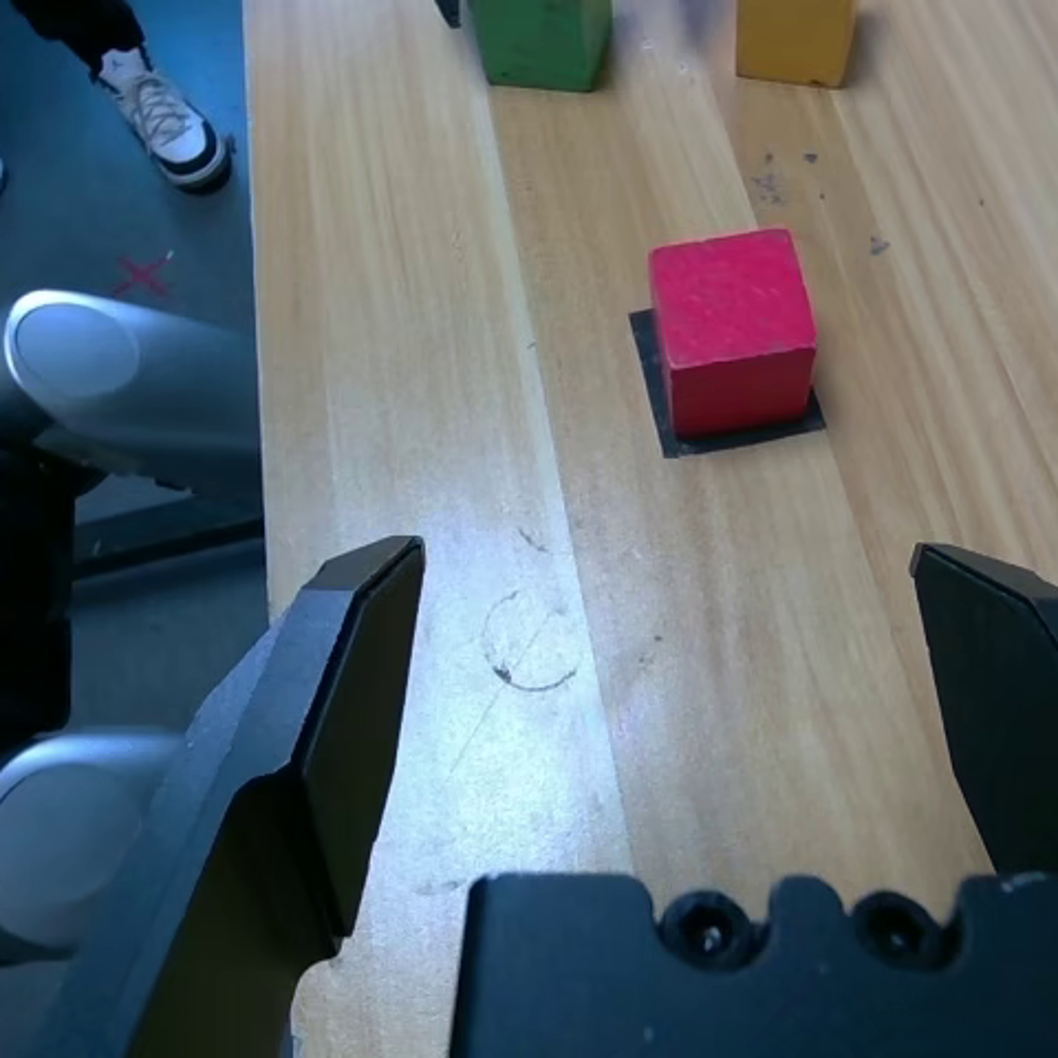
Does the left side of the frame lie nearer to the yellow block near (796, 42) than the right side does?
no

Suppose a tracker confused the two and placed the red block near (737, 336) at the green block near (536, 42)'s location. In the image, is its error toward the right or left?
left

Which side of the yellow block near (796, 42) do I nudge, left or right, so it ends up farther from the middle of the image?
left

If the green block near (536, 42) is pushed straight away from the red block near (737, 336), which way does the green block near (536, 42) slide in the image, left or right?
left

